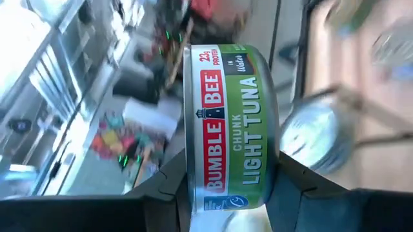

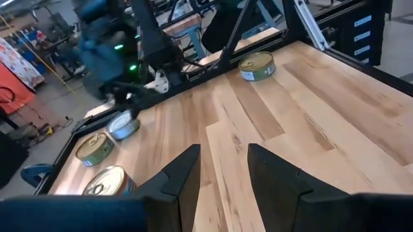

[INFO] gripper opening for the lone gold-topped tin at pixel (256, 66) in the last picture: 0.083 meters.
